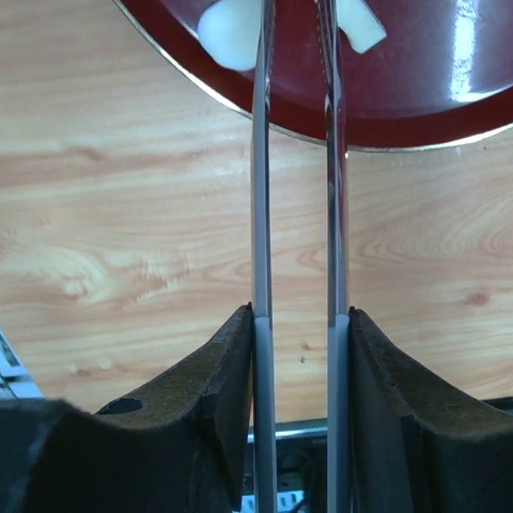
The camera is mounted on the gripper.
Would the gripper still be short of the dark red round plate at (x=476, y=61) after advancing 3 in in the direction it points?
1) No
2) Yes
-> 2) Yes
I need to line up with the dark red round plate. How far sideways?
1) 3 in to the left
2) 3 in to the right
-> 2) 3 in to the right
